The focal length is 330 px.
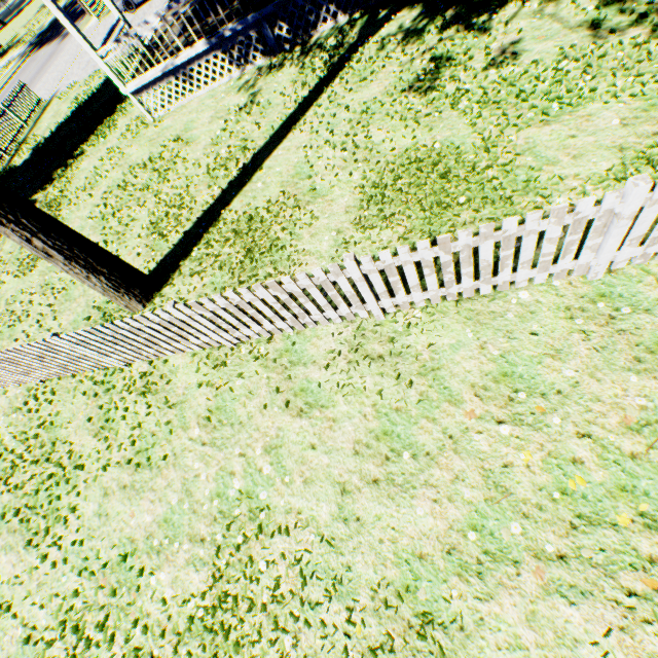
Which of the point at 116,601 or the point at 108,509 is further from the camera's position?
the point at 108,509

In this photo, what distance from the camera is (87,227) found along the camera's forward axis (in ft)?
31.9

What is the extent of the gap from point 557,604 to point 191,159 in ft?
35.9

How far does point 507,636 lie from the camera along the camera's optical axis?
2846 mm

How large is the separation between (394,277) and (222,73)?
1135cm

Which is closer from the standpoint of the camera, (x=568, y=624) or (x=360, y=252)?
(x=568, y=624)

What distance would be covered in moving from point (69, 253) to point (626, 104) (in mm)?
8825

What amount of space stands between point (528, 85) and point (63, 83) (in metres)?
26.3

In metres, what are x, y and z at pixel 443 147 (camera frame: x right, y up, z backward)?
(1.92, 3.04, -5.52)

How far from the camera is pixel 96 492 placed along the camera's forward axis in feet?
17.4

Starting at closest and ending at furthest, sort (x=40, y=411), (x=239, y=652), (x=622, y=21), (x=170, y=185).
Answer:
(x=239, y=652) → (x=622, y=21) → (x=40, y=411) → (x=170, y=185)

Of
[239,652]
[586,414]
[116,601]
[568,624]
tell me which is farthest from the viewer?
[116,601]

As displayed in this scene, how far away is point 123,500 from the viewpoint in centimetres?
502

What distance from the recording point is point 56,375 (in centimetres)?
668

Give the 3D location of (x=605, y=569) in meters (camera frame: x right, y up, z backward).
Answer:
(2.35, -2.04, -2.79)

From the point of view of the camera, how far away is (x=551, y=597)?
2844 mm

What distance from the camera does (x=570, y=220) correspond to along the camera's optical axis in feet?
9.92

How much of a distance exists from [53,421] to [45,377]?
3.29 ft

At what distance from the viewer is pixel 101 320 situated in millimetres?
7355

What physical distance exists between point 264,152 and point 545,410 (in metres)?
7.58

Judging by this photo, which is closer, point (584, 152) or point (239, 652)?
point (239, 652)

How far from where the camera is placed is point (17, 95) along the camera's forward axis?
59.0 feet

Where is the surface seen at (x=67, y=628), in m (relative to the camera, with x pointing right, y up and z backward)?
(-3.55, -4.07, -4.47)
